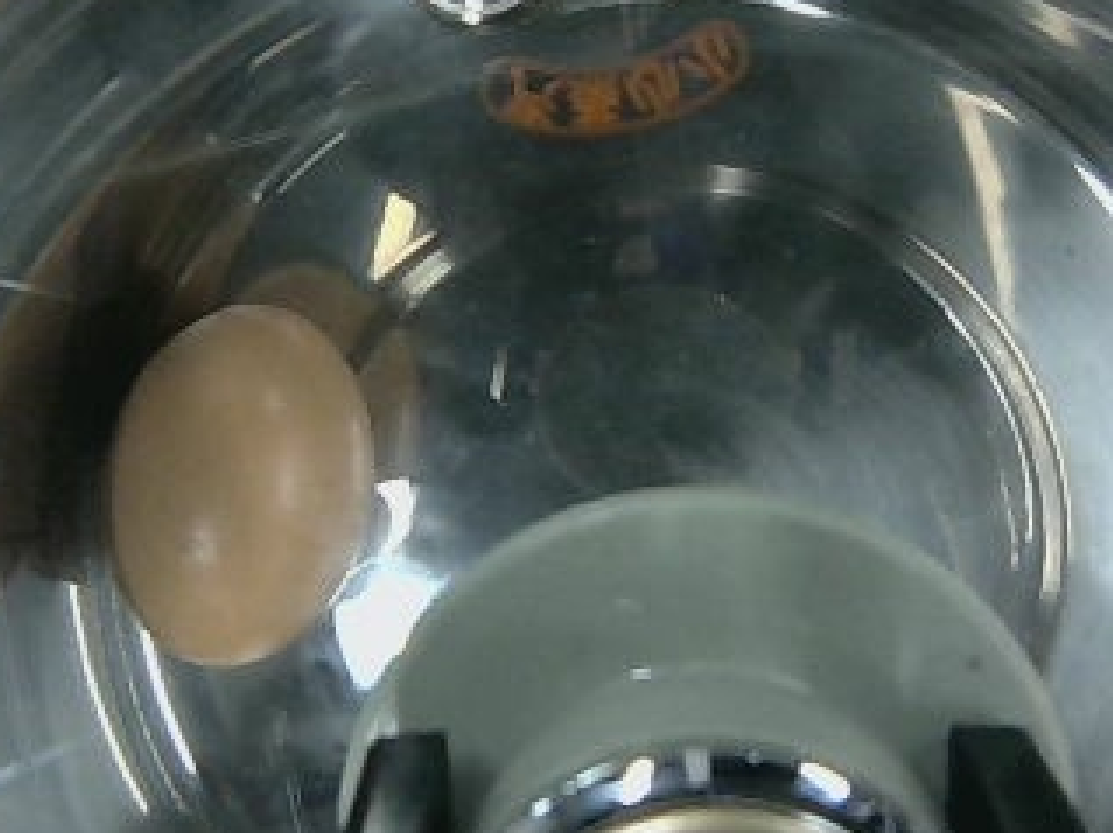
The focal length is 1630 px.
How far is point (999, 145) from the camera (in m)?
0.259
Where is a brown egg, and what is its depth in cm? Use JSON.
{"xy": [243, 435], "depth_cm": 25.2}
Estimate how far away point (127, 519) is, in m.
0.251
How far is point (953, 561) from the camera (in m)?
0.283
